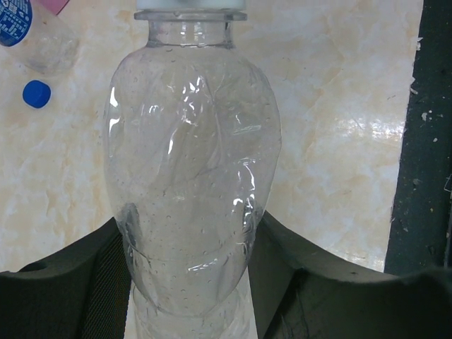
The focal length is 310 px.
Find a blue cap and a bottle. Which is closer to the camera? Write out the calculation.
Blue cap: at (37, 90), depth ~ 34.0 cm
Bottle: at (14, 21), depth ~ 26.9 cm
Depths: 26.9 < 34.0
Closer: bottle
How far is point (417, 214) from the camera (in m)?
0.217
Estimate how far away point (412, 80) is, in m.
0.236
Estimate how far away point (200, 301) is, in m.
0.101
